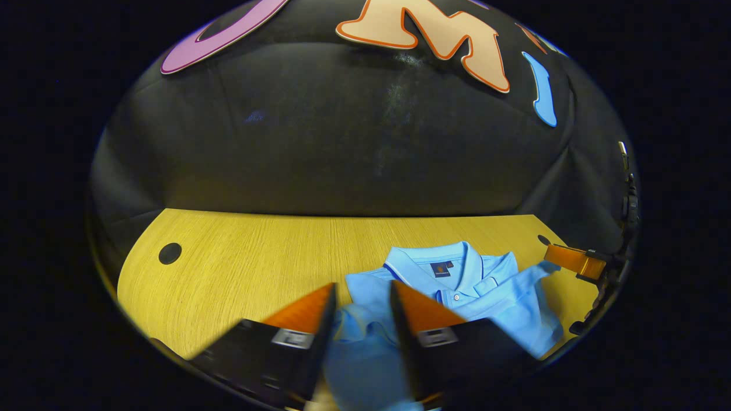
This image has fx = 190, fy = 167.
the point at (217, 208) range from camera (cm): 25.1
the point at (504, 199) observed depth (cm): 38.1
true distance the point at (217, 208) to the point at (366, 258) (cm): 27.1
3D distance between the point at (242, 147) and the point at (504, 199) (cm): 55.8
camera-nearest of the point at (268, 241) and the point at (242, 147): point at (242, 147)
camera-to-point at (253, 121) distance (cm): 18.5
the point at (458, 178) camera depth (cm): 30.9
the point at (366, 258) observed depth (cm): 24.5
